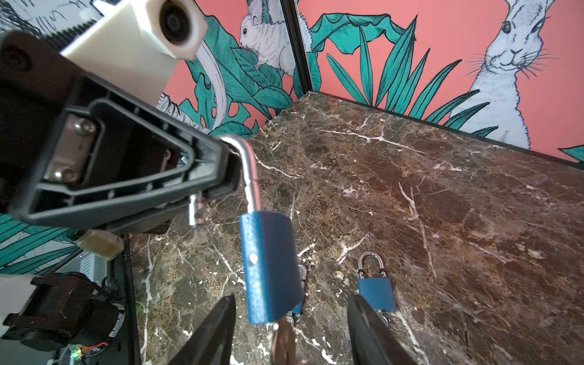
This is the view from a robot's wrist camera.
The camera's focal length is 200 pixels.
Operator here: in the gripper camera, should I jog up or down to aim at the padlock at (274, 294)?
up
